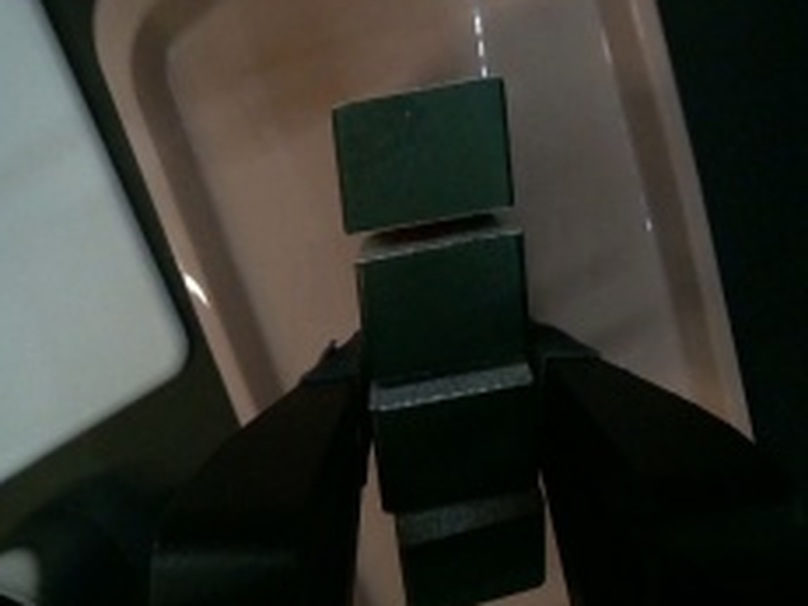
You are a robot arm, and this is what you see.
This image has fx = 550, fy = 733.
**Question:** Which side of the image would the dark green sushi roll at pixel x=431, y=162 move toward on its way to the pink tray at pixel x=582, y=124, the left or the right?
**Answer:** Right

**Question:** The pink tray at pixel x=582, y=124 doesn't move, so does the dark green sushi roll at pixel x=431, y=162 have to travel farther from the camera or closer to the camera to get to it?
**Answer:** Farther

